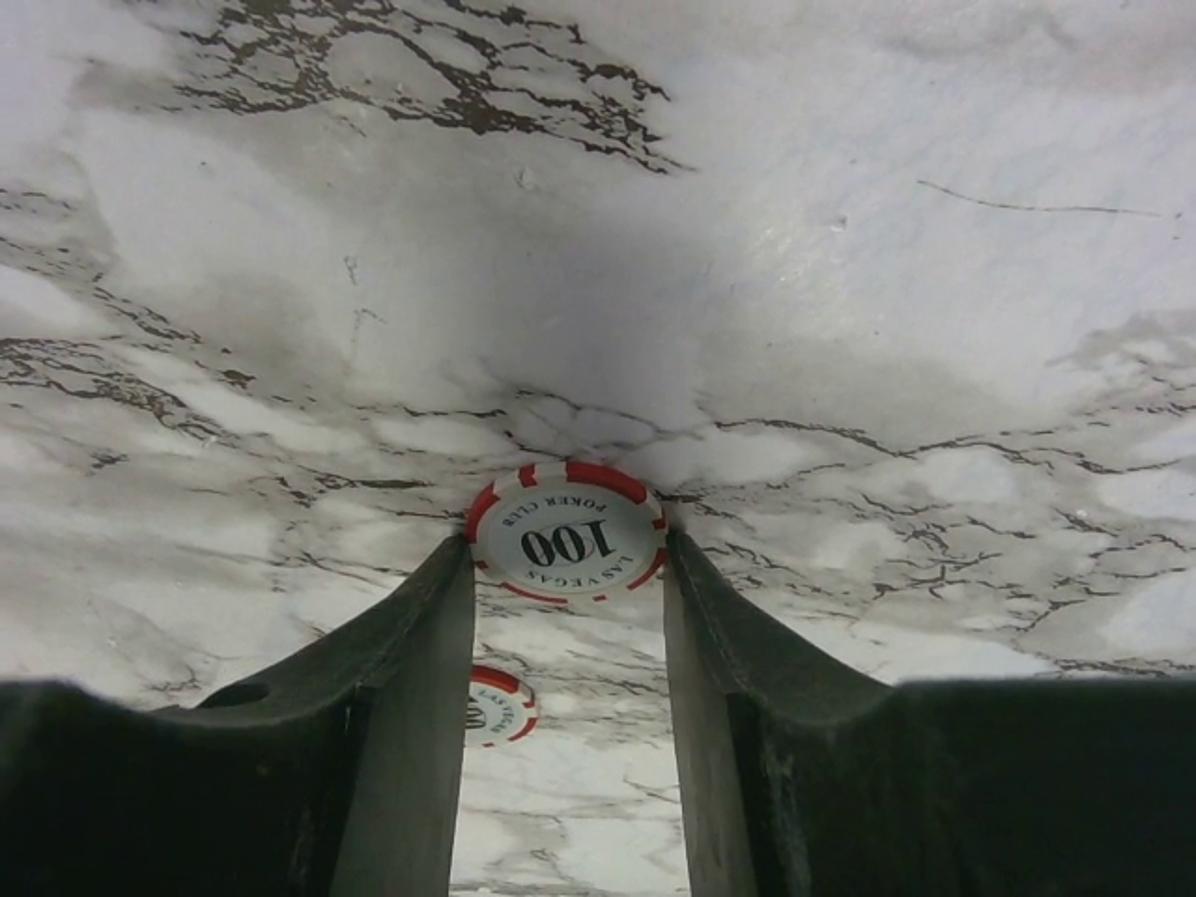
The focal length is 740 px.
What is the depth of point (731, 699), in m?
0.069
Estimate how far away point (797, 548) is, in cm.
15.1
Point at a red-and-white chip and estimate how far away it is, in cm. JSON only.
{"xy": [567, 531], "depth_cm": 14.1}
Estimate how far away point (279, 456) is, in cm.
13.3
